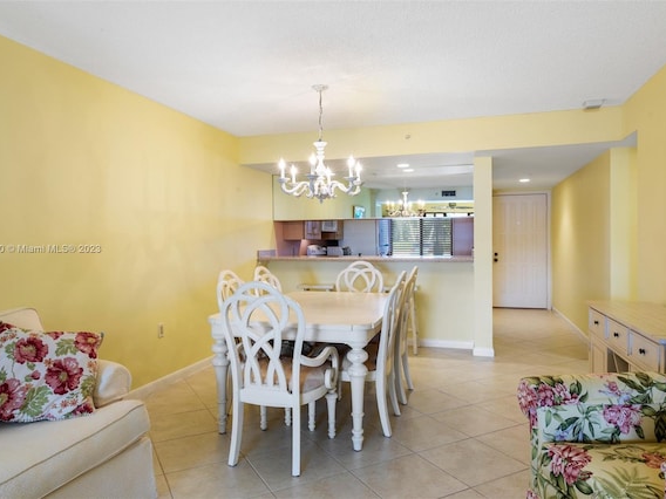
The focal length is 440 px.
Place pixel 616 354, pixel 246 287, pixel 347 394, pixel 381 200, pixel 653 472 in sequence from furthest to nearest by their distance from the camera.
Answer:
pixel 381 200
pixel 347 394
pixel 616 354
pixel 246 287
pixel 653 472

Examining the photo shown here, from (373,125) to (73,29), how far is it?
2.75 m

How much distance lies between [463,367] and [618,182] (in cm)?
224

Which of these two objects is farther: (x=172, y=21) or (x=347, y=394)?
(x=347, y=394)

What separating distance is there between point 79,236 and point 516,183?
5.81m

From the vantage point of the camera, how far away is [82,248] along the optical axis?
287 centimetres

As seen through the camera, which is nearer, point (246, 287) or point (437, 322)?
point (246, 287)

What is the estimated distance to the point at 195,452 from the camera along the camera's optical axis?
247 cm

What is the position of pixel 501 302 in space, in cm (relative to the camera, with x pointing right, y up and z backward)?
(295, -94, -772)

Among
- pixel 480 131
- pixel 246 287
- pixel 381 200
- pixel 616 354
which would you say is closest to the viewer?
pixel 246 287

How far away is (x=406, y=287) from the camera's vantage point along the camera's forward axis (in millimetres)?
3081

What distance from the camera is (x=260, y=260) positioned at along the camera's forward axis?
204 inches

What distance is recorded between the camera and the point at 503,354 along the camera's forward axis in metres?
4.58

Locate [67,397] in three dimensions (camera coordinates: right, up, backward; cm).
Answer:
(-110, -62, -180)

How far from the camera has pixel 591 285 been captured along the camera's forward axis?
4894mm

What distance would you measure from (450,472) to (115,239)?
2.65 m

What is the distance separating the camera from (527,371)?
13.0 feet

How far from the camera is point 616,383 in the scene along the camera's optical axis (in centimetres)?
173

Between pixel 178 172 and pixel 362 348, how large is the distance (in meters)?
2.29

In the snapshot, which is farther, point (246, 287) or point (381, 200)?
point (381, 200)

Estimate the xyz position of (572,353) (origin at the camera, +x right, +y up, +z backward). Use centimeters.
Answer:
(253, -109, -465)

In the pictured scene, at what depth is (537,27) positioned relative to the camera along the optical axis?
2403 mm

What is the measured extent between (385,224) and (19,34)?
385 cm
